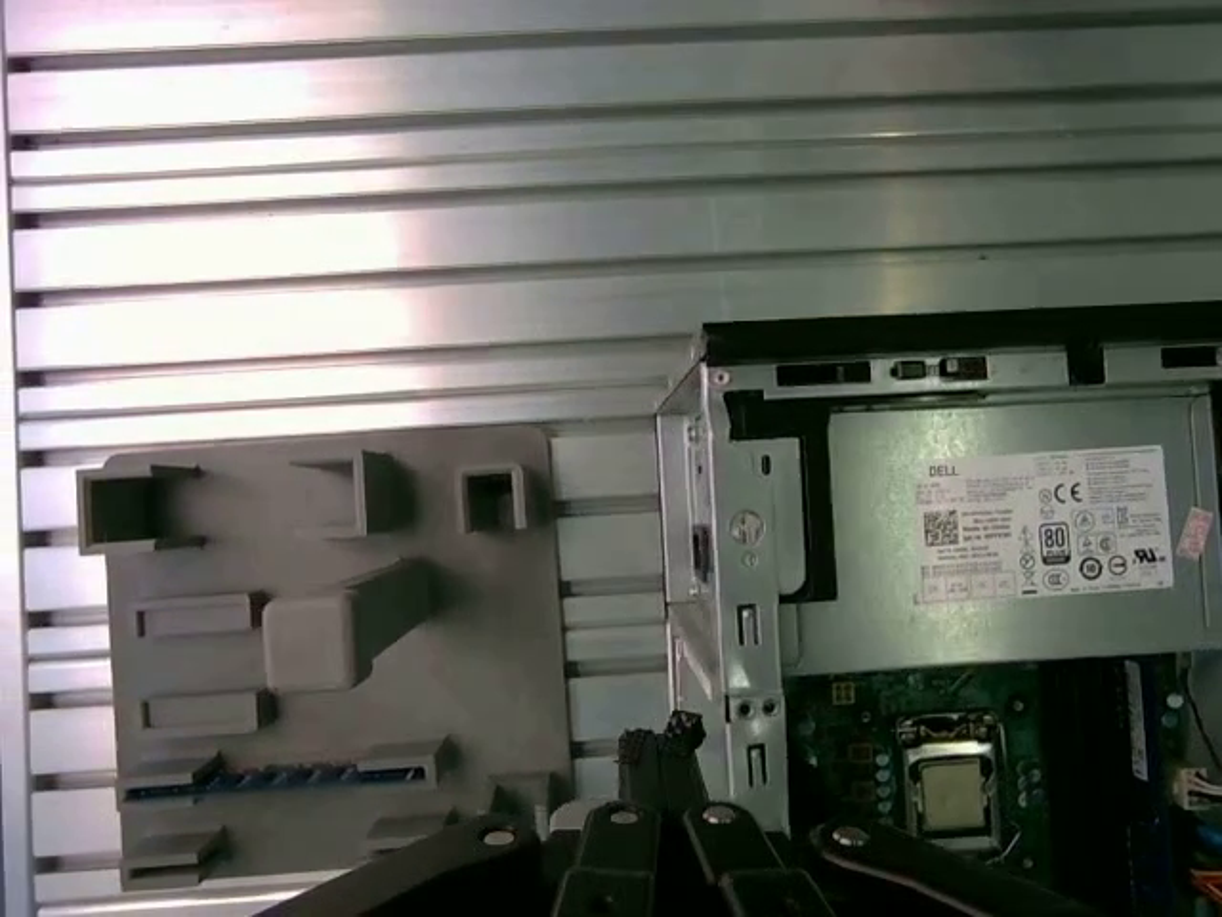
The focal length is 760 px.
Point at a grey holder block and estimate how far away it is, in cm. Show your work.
Pixel: (325, 640)
Opposite edges: (336, 590), (362, 678)
Size in the image = sqrt((362 - 336)^2 + (678 - 590)^2) = 92 px
Actual size ≈ 2.8 cm
Depth = focal length * actual size / size in the image = 760 * 2.8 / 92 = 23.1 cm
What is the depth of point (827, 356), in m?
0.21
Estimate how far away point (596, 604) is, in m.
0.38
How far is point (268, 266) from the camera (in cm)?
37.8
